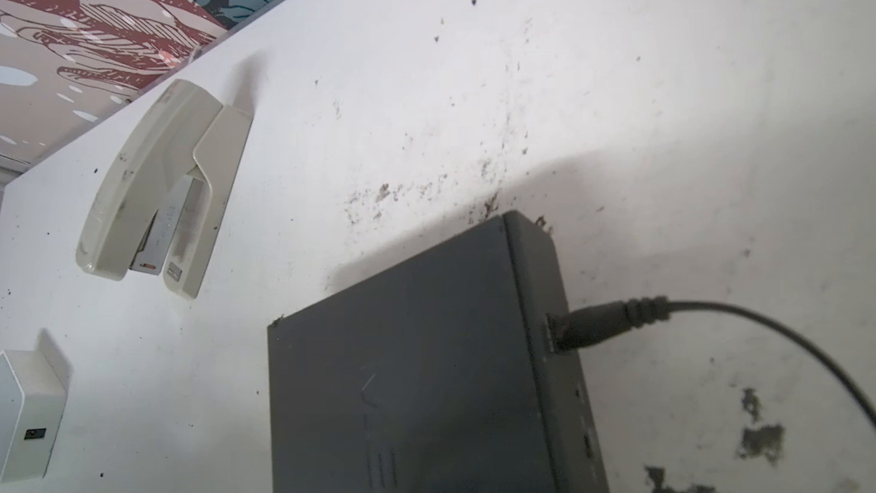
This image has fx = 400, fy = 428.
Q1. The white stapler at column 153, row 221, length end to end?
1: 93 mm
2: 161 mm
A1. 1: 93 mm

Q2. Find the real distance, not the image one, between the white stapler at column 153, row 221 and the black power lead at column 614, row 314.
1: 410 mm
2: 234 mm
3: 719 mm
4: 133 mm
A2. 2: 234 mm

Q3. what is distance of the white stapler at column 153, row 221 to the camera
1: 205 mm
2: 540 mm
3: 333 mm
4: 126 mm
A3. 1: 205 mm

